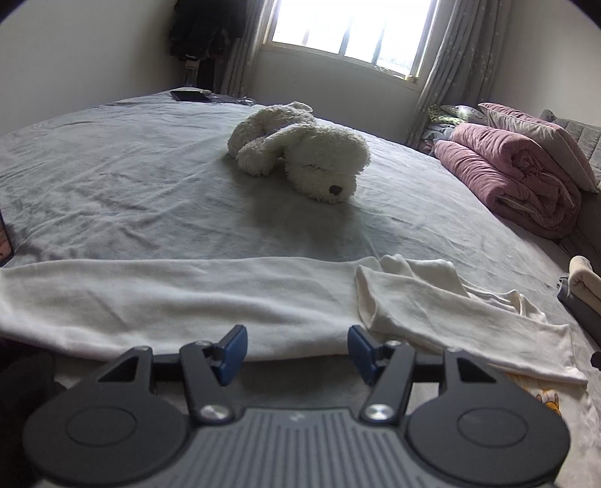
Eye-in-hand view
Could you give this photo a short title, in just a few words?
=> Clothes and toy on a bed
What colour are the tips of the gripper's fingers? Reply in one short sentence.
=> The gripper's fingertips are blue.
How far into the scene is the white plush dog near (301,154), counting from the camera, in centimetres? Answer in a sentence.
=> From the lens, the white plush dog near (301,154) is about 37.5cm away.
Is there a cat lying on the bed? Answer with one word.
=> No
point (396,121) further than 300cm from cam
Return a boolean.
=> False
